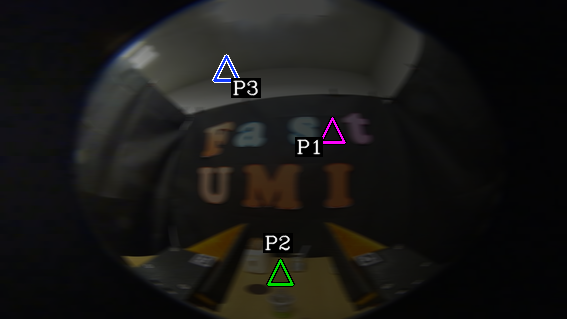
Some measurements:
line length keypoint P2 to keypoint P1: 101cm
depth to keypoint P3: 192cm
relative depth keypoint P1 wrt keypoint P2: 45cm
